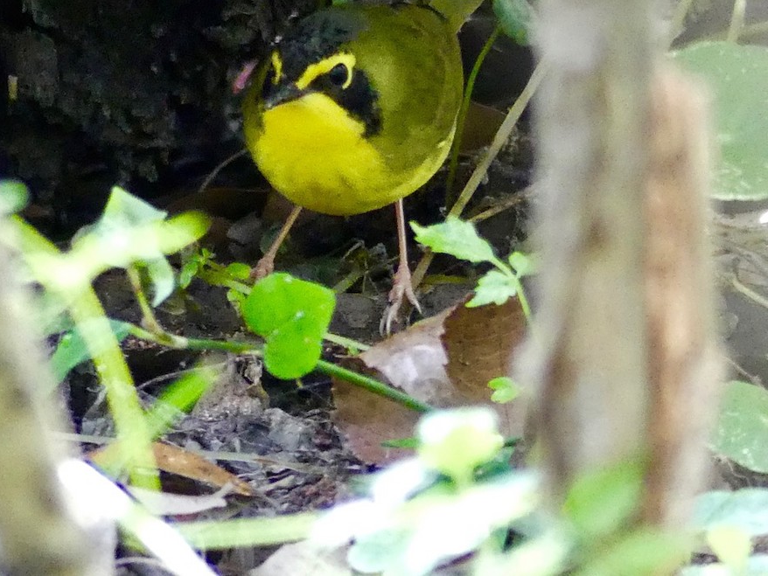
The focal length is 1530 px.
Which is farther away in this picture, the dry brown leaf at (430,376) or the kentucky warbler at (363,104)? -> The kentucky warbler
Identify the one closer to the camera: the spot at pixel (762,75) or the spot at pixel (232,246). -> The spot at pixel (762,75)
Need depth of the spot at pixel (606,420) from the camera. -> 21.2 centimetres
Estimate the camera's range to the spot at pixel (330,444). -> 34.7 centimetres
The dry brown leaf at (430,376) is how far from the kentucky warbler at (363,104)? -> 14.8 centimetres
